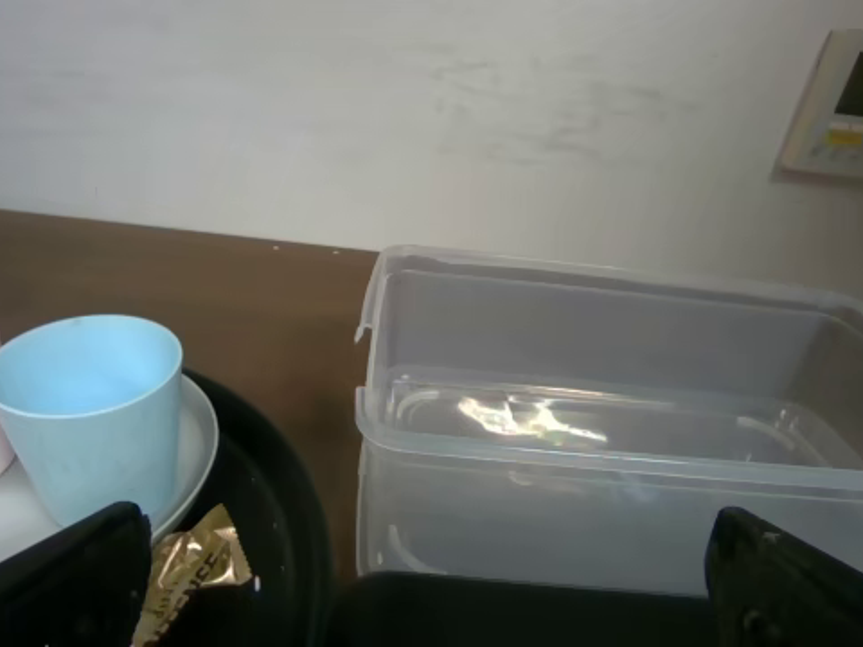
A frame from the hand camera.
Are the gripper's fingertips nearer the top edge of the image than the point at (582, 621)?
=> Yes.
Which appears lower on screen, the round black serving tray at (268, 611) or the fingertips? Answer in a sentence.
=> In the frame, the round black serving tray at (268, 611) appears lower than the fingertips.
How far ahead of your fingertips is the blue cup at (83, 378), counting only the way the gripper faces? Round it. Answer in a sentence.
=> The fingertips would draw level with the blue cup at (83, 378) after a forward move of 17 centimetres.
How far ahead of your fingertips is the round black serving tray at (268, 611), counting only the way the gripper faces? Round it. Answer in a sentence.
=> The fingertips would draw level with the round black serving tray at (268, 611) after a forward move of 11 centimetres.
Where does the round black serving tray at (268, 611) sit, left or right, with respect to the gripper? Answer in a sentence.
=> Horizontally, the round black serving tray at (268, 611) is offset from the gripper to the left.
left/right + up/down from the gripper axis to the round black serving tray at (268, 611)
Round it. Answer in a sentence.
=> In the gripper's frame, pointing the fingers straight at the round black serving tray at (268, 611) calls for a shift of 7 centimetres left and 15 centimetres down.
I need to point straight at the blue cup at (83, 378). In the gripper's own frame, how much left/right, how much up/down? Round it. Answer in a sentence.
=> The in-plane displacement from the gripper axis to the blue cup at (83, 378) amounts to 17 centimetres left and 7 centimetres down.
